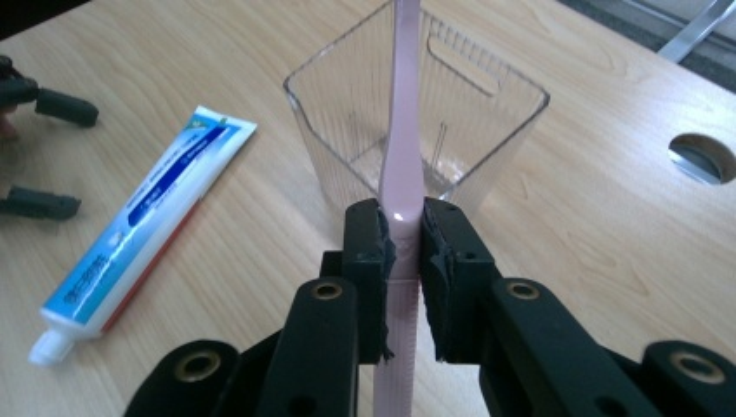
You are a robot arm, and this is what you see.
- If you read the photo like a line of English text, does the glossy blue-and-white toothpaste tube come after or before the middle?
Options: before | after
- before
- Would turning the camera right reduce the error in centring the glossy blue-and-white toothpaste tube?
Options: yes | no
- no
